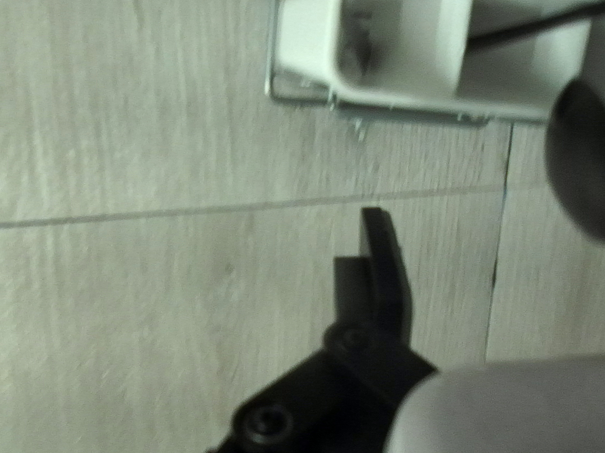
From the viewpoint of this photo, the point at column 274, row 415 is 99 millimetres away.
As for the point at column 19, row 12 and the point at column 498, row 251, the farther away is the point at column 498, row 251.
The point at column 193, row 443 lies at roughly 342 millimetres from the camera.
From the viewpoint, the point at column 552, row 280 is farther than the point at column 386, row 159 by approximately 60 millimetres.
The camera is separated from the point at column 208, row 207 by 298 millimetres.
